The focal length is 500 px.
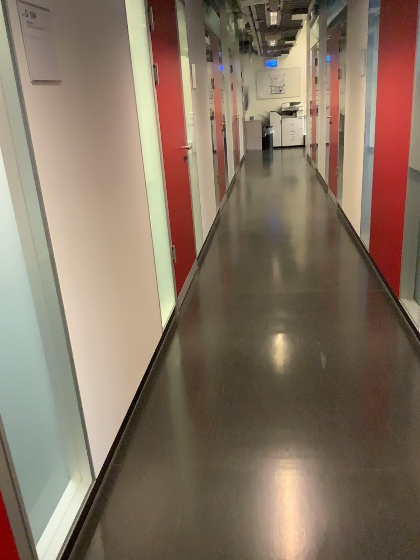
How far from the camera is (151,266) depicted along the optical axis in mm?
2798

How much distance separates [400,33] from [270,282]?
1.96 m

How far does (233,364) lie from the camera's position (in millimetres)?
2804

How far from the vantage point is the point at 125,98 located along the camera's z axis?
2387 millimetres

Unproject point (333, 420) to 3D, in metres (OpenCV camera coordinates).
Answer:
(0.56, 0.64, 2.26)

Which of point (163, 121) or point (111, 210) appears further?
point (163, 121)

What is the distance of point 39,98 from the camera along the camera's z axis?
1503 mm

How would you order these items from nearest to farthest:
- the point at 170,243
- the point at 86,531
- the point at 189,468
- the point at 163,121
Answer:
the point at 86,531 → the point at 189,468 → the point at 163,121 → the point at 170,243

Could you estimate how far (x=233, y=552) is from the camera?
164 cm

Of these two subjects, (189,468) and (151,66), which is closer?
(189,468)

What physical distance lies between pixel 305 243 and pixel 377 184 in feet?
4.19

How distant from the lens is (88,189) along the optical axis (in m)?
1.88

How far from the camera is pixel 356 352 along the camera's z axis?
2.83 meters

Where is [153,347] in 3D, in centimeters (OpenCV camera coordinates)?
(-32, 39, 287)

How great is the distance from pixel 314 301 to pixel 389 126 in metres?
1.31

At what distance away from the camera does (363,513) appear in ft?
5.73

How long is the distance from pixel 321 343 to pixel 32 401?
1.84 meters

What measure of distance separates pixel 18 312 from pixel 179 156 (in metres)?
2.51

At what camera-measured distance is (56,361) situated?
5.53 feet

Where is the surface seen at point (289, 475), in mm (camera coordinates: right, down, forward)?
(310, 767, 1940)

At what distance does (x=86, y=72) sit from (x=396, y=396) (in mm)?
1989

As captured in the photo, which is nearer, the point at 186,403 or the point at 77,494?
the point at 77,494

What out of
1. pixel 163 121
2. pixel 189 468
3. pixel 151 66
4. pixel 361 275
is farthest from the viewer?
pixel 361 275
